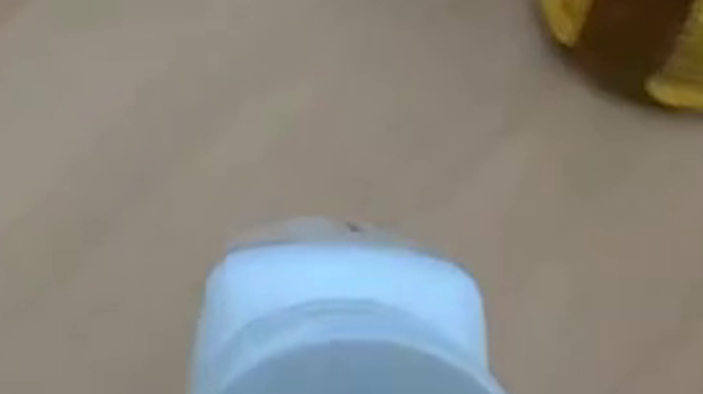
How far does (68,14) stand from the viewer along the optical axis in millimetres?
226

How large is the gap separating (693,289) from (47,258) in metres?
0.15

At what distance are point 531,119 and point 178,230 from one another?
0.289 ft

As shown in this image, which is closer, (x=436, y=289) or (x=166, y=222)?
(x=436, y=289)

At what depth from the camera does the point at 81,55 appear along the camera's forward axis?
0.22 meters

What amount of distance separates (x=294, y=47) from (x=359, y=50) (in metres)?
0.02

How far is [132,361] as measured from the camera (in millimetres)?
194

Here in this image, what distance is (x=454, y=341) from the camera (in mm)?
85

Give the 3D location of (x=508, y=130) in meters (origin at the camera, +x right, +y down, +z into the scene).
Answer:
(0.036, -0.015, 0.205)

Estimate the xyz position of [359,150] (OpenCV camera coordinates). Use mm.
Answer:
(1, -11, 206)

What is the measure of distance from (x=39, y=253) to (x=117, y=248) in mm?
21

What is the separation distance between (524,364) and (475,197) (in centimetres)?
4.0

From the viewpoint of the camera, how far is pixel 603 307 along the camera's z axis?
19.1 cm

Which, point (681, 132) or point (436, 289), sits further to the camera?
point (681, 132)

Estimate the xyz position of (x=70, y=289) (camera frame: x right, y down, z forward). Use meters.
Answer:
(-0.070, 0.023, 0.200)

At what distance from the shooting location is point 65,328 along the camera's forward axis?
197mm

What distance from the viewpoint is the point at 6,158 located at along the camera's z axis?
214mm

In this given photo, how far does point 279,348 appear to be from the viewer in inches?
3.05

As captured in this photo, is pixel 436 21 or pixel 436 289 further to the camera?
pixel 436 21

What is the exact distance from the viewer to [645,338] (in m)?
0.19
